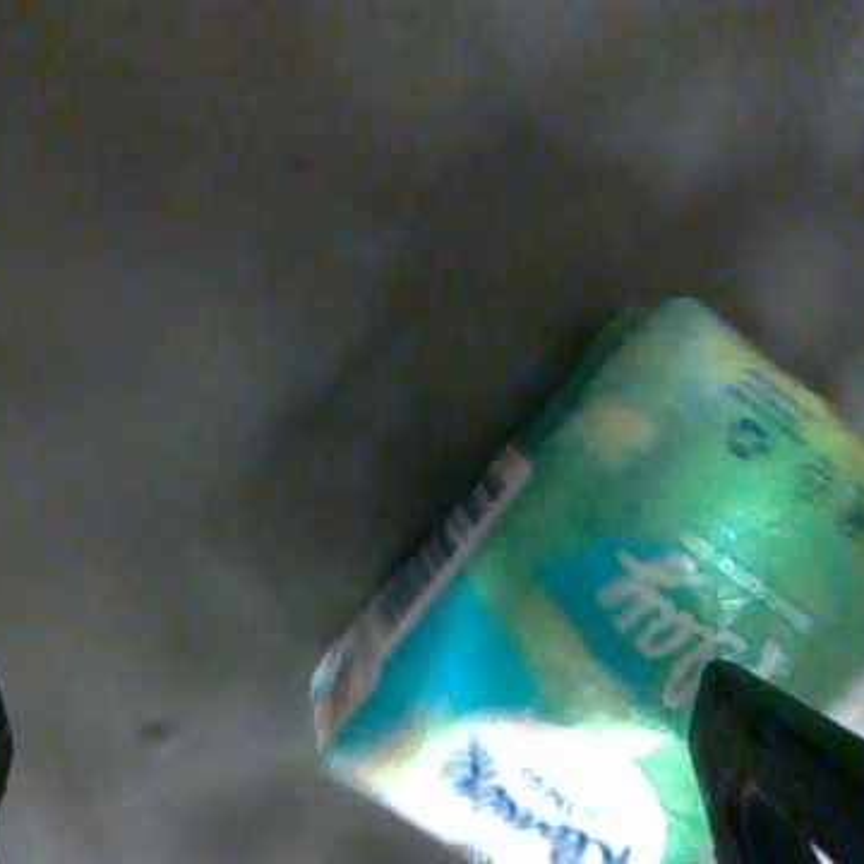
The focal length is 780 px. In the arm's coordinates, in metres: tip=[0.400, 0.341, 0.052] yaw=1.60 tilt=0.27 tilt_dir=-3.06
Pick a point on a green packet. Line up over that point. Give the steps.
Green packet: pixel (685, 529)
Spot straight below the gripper: (349, 690)
Offset right in the image ≈ 0.039 m
Offset up in the image ≈ 0.023 m
Image right, in the arm's axes = (cos(yaw), sin(yaw)) = (cos(1.60), sin(1.60)) = (-0.029, 1.000)
Image up, in the arm's axes = (-sin(yaw), cos(yaw)) = (-1.000, -0.029)
Move = offset right * image right + offset up * image up = 0.039 * (-0.029, 1.000) + 0.023 * (-1.000, -0.029) = (-0.024, 0.038) m
Target = tip + move = (0.400, 0.341) + (-0.024, 0.038) = (0.376, 0.379) m
Distance to move = sqrt((-0.024)^2 + 0.038^2) = 0.045 m
Already lined up (within 0.02 m)? 0.045 >= 0.02, so no
